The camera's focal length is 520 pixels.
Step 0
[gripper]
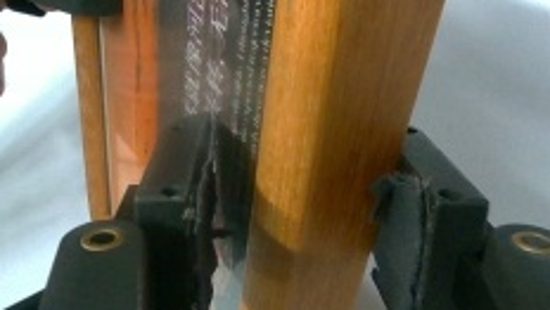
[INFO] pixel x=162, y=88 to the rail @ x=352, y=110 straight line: 5.2 cm
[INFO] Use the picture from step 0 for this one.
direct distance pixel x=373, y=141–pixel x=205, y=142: 3.0 cm
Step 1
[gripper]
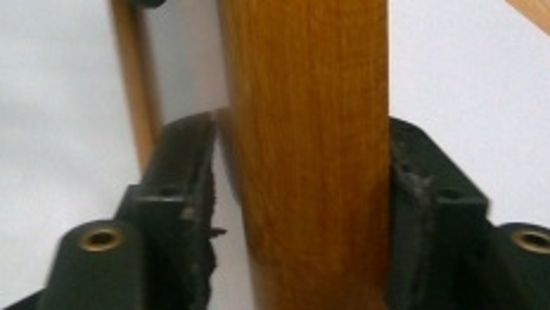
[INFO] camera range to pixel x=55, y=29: 32.5 cm
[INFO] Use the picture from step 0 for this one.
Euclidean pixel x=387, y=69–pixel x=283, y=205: 2.5 cm
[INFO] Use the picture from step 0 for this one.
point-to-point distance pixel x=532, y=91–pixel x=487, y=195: 4.1 cm
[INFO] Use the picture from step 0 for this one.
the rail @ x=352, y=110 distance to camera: 7.2 cm
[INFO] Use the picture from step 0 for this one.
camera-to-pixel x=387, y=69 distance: 7.1 cm
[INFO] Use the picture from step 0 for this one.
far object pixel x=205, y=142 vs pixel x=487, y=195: pixel x=487, y=195
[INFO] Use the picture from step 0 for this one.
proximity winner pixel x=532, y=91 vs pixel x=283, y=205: pixel x=283, y=205
